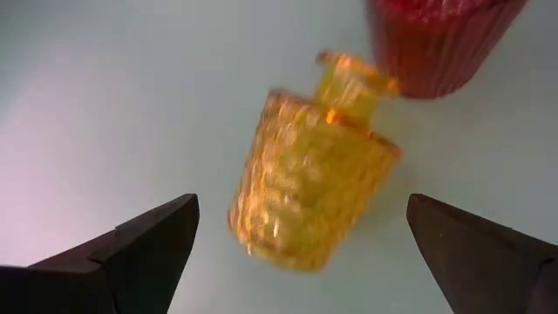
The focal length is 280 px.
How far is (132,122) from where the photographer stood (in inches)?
9.97

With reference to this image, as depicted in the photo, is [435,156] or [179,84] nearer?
[435,156]

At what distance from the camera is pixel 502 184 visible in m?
0.150

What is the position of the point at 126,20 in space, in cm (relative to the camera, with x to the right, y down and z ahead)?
(-14.7, -13.3, 26.7)

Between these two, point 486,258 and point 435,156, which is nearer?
point 486,258

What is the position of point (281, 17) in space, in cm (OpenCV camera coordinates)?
(0.0, -10.5, 20.8)

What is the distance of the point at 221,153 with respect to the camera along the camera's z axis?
0.216 m

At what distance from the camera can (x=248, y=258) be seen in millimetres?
200

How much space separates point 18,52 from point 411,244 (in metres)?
0.452

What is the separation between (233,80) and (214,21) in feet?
0.183

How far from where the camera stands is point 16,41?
13.04 inches

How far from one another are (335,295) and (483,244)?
0.403ft

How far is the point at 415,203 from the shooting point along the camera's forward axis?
10.2 centimetres

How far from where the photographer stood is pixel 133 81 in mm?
257

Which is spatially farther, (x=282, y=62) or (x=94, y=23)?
(x=94, y=23)

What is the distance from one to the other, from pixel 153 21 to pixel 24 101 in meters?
0.193

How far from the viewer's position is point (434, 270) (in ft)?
0.300
